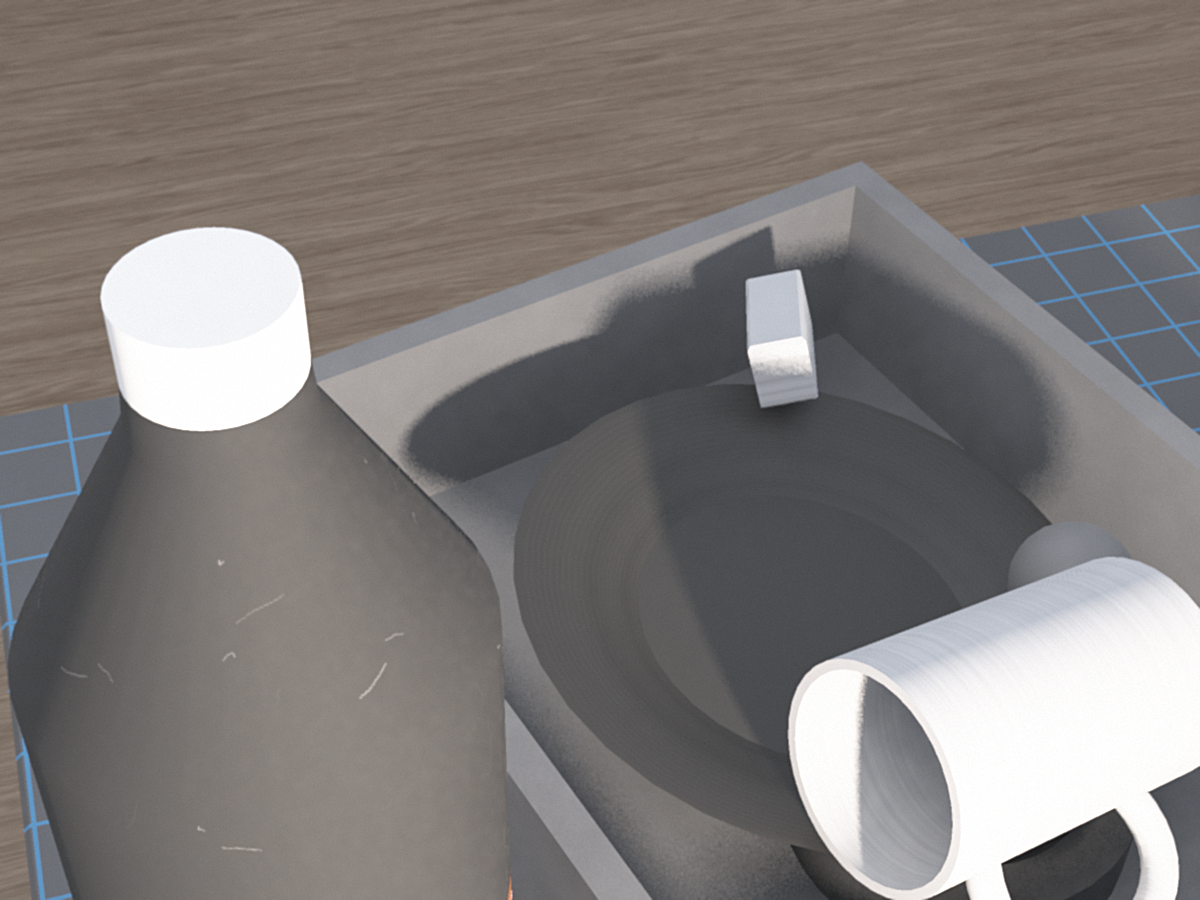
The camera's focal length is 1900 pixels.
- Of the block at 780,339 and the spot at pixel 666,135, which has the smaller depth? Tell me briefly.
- Should be the block at 780,339.
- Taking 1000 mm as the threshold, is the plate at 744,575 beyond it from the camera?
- Nope.
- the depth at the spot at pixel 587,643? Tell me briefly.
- The camera is 568 mm from the spot at pixel 587,643.
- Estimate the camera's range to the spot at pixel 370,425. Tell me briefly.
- I'd say 658 mm.
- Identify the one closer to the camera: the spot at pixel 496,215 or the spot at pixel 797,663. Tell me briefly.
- The spot at pixel 797,663, I think.
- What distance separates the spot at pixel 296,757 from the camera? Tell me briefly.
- The camera is 309 mm from the spot at pixel 296,757.
